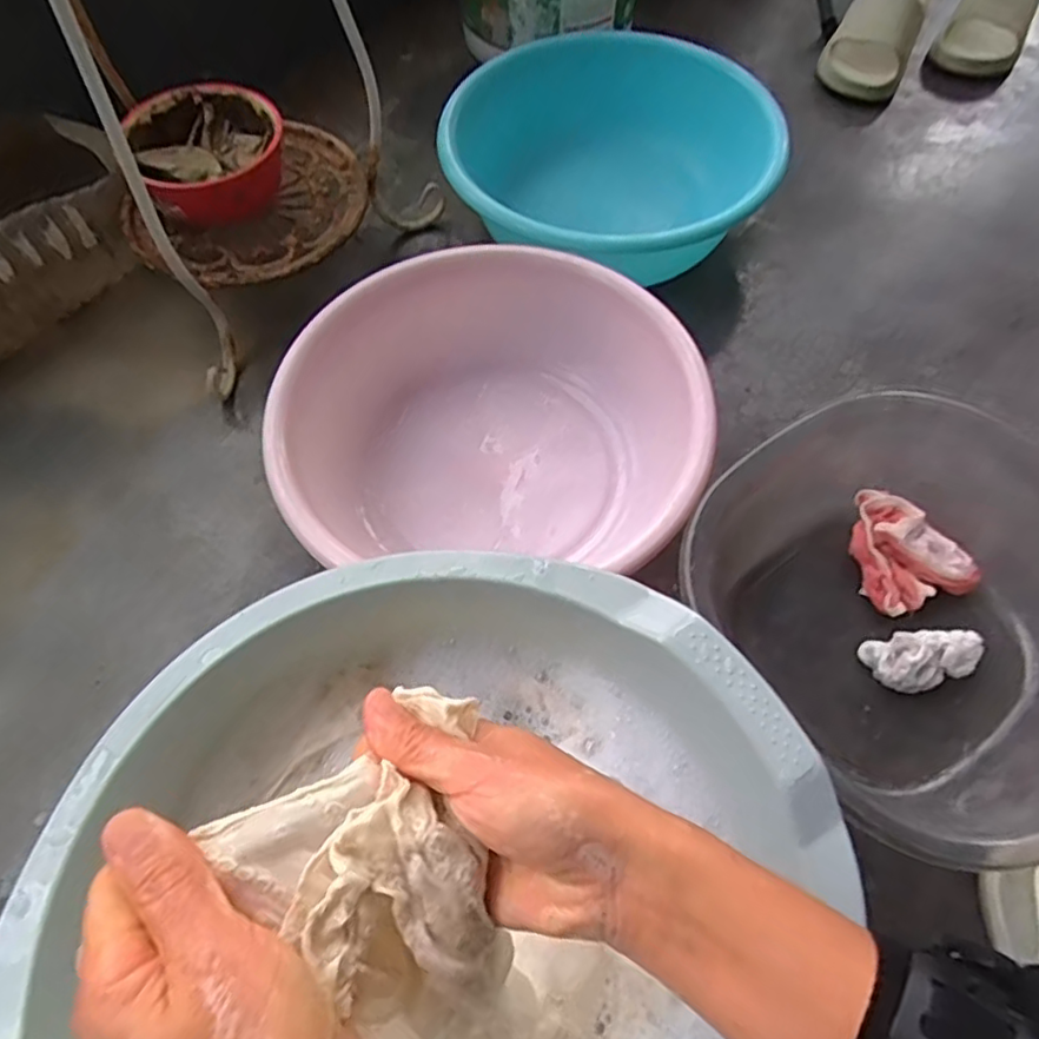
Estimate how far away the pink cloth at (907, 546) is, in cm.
57.0
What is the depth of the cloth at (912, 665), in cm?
53.0
